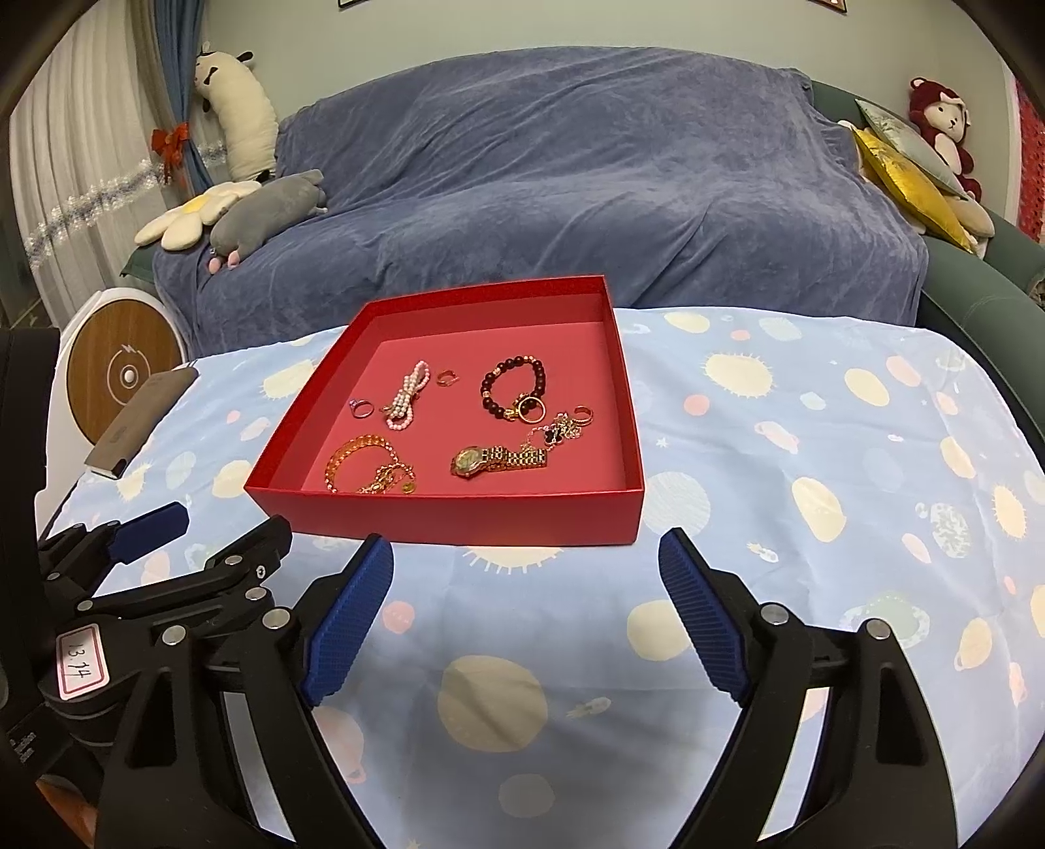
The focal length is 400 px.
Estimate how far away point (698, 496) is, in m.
0.23
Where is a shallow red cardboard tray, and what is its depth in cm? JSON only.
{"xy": [586, 499], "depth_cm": 18.2}
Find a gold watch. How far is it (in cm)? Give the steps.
Location: (469, 461)
Edge pixels: (451, 462), (546, 462)
Apparent size = 546 − 451 = 95 px
Real size ≈ 6.2 cm
Depth = focal length × real size / apparent size = 400 × 6.2 / 95 = 26.1 cm
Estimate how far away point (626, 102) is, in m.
0.88
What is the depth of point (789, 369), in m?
0.30
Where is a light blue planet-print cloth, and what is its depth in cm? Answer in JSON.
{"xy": [524, 697], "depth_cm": 15.7}
